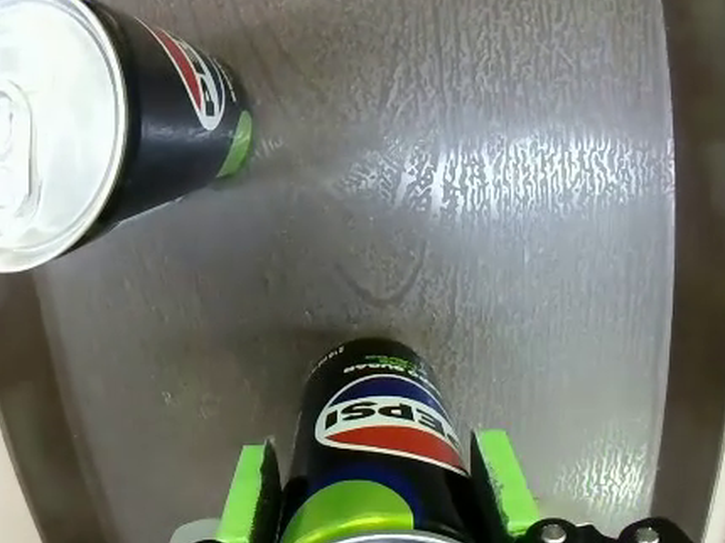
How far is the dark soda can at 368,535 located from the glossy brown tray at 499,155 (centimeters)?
About 15 cm.
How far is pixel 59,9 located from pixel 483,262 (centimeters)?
About 17 cm.
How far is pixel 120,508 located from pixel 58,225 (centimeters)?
About 19 cm.
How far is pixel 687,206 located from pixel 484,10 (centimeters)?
About 11 cm.
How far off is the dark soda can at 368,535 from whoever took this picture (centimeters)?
About 10 cm.
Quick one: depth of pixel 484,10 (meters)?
About 0.20 m.
